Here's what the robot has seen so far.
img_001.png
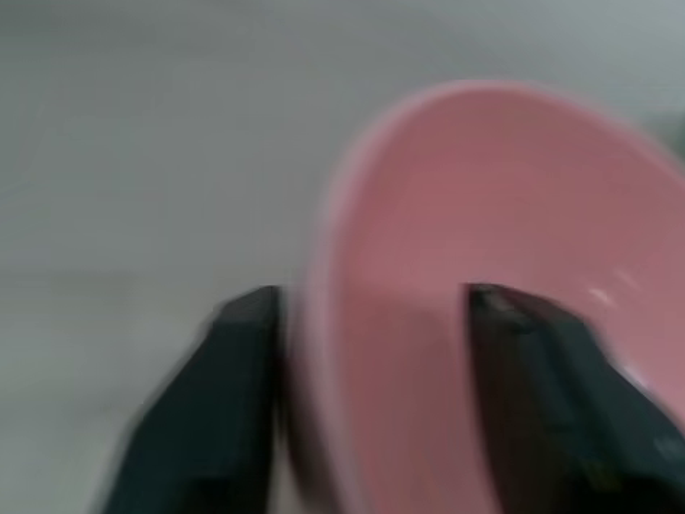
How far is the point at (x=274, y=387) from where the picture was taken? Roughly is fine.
0.07 m

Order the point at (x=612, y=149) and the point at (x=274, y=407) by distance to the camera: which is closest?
The point at (x=274, y=407)

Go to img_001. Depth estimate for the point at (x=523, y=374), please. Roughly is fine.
0.07 m

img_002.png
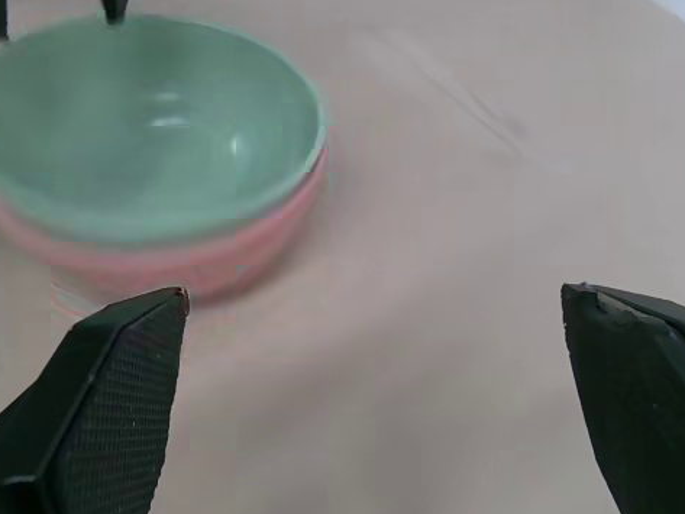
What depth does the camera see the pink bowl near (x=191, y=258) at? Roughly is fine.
0.21 m

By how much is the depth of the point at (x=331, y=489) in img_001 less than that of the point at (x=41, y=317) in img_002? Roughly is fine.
0.15 m

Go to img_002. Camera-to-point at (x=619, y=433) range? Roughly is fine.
0.08 m

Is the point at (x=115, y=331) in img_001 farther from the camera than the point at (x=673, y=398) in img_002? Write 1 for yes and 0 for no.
1

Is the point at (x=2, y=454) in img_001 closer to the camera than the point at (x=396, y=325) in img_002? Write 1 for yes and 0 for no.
1

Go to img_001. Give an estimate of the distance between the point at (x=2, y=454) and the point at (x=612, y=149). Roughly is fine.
0.15 m

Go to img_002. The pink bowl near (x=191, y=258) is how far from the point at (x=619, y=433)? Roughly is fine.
0.16 m

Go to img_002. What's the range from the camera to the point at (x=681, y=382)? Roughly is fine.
0.07 m

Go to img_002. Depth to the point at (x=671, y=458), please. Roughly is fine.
0.07 m

